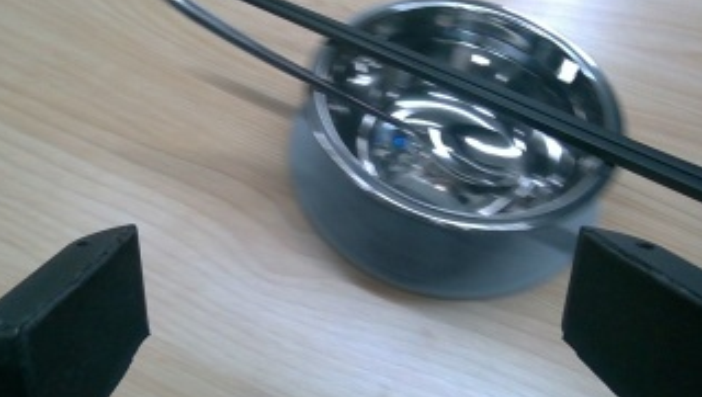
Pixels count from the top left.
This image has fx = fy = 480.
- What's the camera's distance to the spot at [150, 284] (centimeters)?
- 20.4 cm
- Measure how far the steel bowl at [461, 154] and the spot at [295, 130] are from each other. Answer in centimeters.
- 8.7 cm
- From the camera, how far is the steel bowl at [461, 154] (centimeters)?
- 24.3 cm
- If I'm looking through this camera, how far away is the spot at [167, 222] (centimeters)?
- 22.2 cm
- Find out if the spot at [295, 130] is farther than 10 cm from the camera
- yes
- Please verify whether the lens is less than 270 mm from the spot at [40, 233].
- yes
